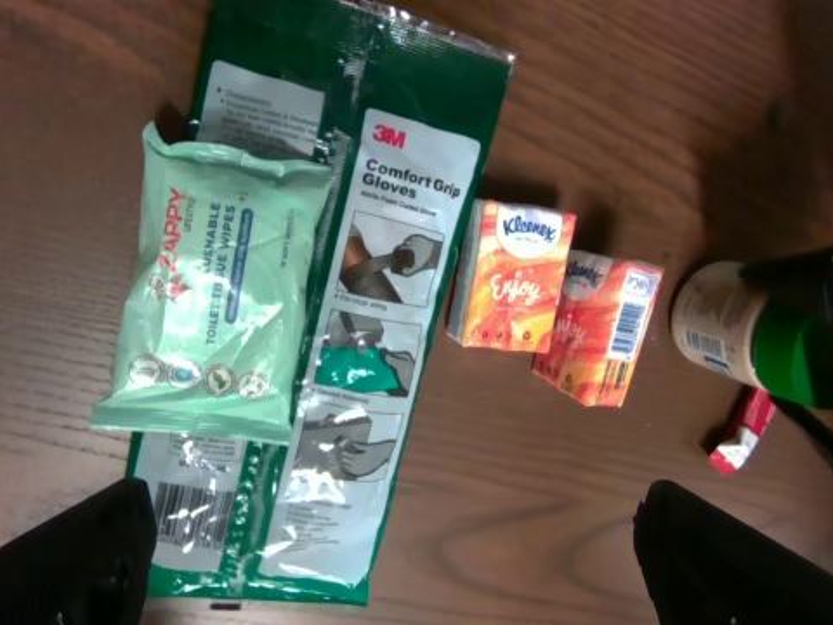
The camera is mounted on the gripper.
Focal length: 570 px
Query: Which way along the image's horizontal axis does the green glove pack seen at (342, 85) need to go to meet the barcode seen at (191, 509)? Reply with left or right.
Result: left
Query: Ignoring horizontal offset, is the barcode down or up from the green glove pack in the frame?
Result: down
